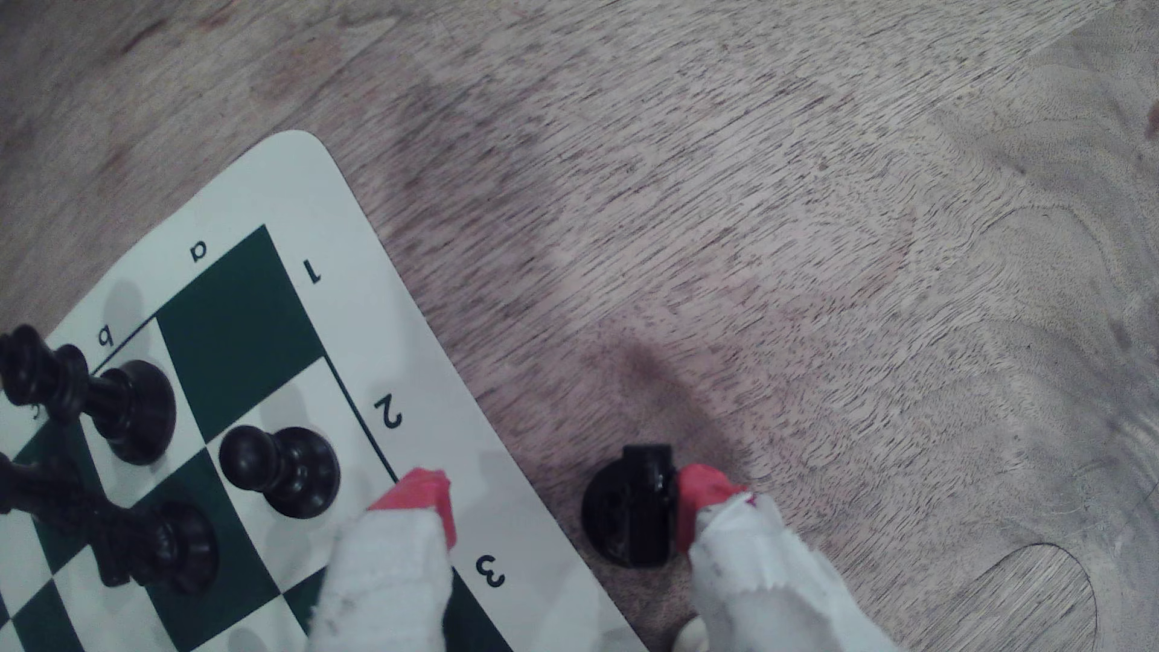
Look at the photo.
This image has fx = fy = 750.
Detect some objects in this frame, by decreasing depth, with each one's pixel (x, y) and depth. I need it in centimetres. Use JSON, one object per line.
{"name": "green and white chessboard", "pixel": [270, 300], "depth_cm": 15.2}
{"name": "black chess pawn", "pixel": [132, 404], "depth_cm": 13.2}
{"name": "black chess pawn", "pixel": [297, 471], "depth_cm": 13.2}
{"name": "black chess rook", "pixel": [173, 545], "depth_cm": 12.3}

